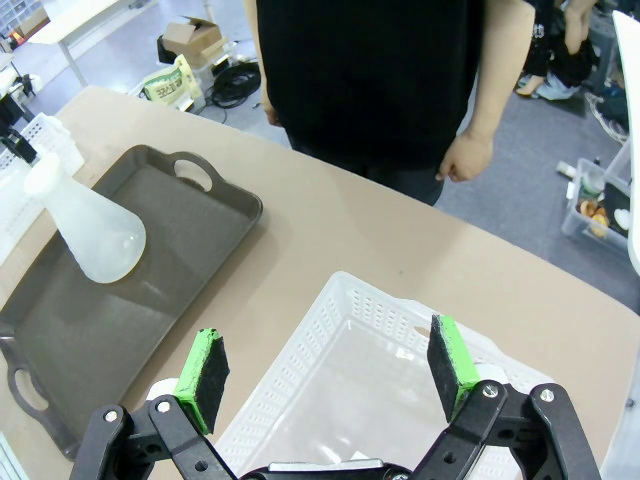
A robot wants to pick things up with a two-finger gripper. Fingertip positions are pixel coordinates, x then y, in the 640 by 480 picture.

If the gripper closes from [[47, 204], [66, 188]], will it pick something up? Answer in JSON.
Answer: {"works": false, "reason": "too_narrow"}

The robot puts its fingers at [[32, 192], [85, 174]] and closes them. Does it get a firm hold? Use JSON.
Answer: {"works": true}

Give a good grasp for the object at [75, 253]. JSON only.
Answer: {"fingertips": [[37, 218], [81, 167]]}

